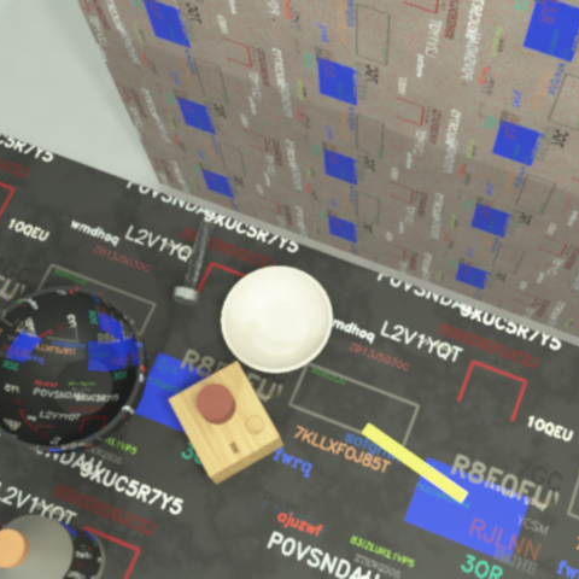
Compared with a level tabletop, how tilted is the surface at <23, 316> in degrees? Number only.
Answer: 81
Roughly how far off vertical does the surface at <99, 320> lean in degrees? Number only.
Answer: 30
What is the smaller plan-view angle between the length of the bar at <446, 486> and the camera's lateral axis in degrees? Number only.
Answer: 37
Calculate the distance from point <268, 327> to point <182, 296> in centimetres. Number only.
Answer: 9.8
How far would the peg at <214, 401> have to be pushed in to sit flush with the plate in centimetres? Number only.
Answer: 2.7
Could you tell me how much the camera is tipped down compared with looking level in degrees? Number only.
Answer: 70
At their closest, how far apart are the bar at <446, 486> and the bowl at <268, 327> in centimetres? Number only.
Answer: 9.0
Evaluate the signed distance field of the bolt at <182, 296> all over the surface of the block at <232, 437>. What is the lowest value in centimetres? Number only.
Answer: 8.9
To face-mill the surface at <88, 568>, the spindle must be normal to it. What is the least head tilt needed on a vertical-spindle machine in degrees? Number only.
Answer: 90
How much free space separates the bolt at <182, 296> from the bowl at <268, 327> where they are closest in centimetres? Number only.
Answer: 3.6
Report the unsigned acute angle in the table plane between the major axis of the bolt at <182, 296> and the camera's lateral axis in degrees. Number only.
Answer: 77
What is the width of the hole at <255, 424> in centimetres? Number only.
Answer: 2.0
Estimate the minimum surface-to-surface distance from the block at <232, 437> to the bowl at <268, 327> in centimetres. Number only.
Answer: 0.5
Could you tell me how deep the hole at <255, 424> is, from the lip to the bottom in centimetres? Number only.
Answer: 0.5
